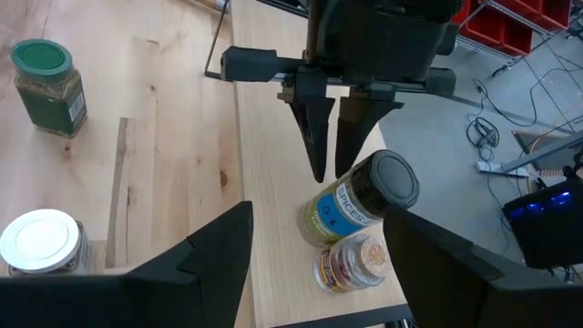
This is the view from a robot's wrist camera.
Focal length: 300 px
Which way would you flick the green-lidded oregano jar at <47, 80>, left or right from the camera's view, to widen its gap to the dark-lidded spice jar at <377, 186>?
left
If the hand sits mid-frame, which side of it, right or left, has more room to spare because of the green-lidded oregano jar at <47, 80>?
right
If the arms must not cross, with one working from the image's left and the other from its right, which object goes to the left arm, the green lid at <41, 57> or the dark-lidded spice jar at <377, 186>?
the green lid
